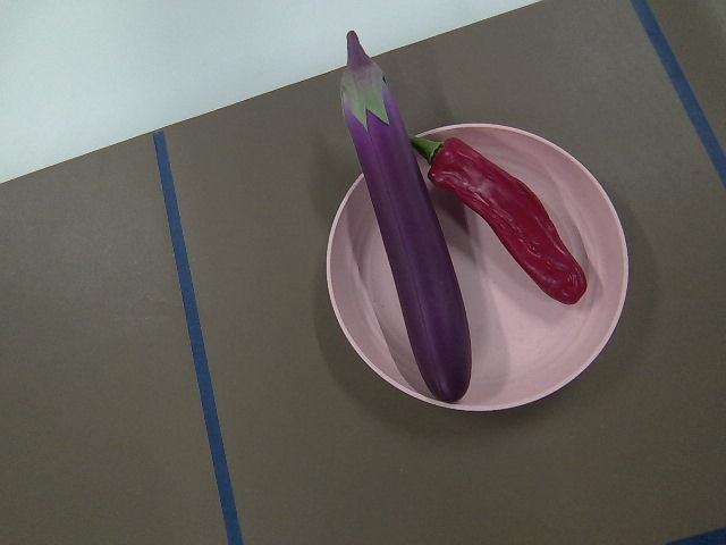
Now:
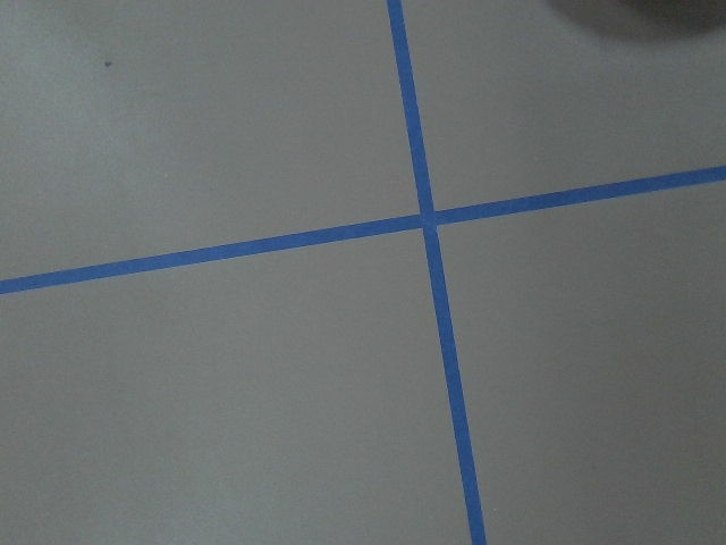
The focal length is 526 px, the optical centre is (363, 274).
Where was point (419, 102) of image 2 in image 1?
[240, 522]
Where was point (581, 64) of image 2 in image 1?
[395, 467]
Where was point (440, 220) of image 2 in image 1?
out of view
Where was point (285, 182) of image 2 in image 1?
out of view
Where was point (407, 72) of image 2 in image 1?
[227, 489]
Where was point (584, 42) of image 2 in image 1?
[396, 443]
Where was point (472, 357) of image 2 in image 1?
out of view
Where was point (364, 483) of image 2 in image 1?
out of view
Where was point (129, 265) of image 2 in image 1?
out of view
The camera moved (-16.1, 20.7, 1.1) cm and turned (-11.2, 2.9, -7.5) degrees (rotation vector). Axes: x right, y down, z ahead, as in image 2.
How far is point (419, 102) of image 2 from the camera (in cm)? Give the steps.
Same point in image 1: (240, 522)
Lens distortion: small
Without the rotation = (240, 522) rotated by (11.2, -2.9, 7.5) degrees = (197, 390)
Parallax in y = 390 − 102 = 288 px
Pixels from centre = 390 − 274 = 116 px
Depth = (focal length × move down − pixels from centre × move ahead) / parallax = (526 × 20.7 − 116 × 1.1) / 288 = (10888.2 − 127.6) / 288 = 10760.6 / 288 = 37.4 cm
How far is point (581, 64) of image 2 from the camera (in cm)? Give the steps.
Same point in image 1: (395, 467)
Lens distortion: small
Without the rotation = (395, 467) rotated by (11.2, -2.9, 7.5) degrees = (350, 358)
Parallax in y = 358 − 64 = 294 px
Pixels from centre = 358 − 274 = 84 px
Depth = (focal length × move down − pixels from centre × move ahead) / parallax = (526 × 20.7 − 84 × 1.1) / 294 = (10888.2 − 92.4) / 294 = 10795.8 / 294 = 36.7 cm
